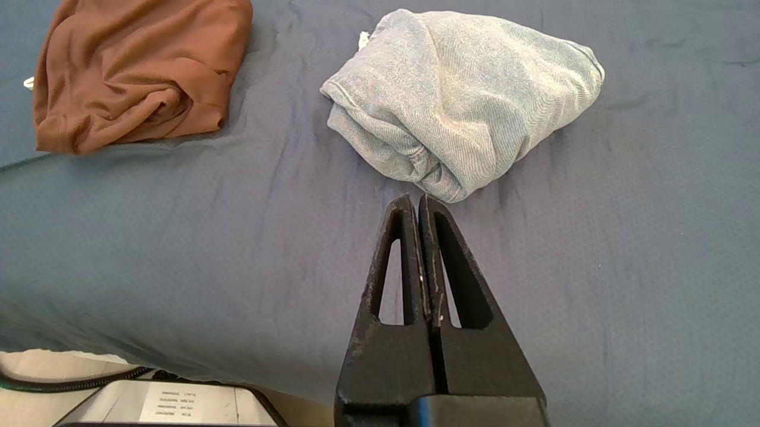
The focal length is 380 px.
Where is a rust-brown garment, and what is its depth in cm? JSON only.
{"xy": [136, 72], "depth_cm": 40.9}
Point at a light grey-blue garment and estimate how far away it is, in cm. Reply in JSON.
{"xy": [464, 94], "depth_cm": 33.3}
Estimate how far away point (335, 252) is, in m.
0.354
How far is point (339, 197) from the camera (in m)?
0.373
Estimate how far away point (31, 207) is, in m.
0.385
